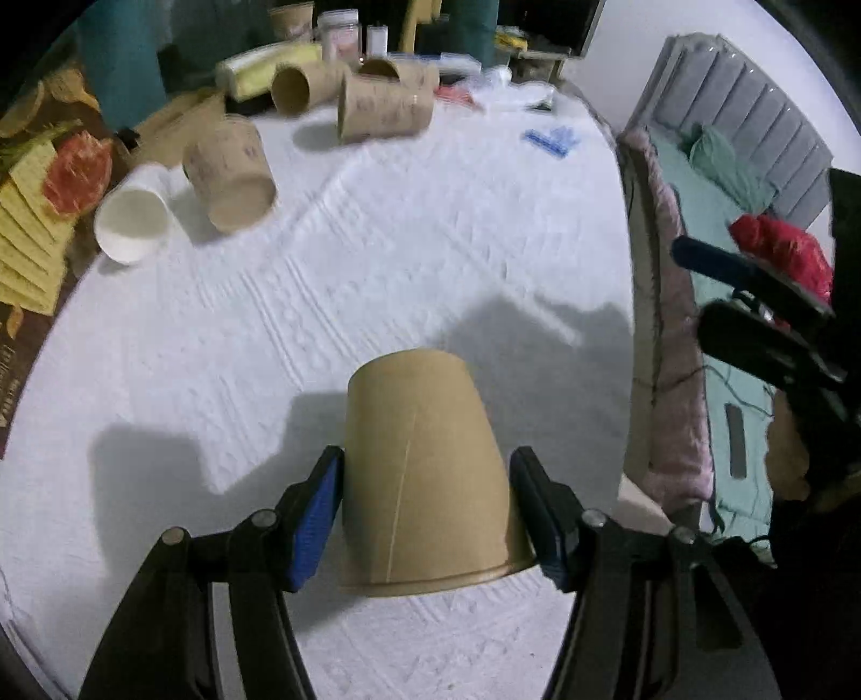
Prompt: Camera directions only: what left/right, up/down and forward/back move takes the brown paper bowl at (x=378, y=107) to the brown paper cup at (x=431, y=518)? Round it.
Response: 0.05 metres right / 0.27 metres down / 0.15 metres back

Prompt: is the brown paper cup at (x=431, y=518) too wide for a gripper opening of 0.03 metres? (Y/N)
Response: Y

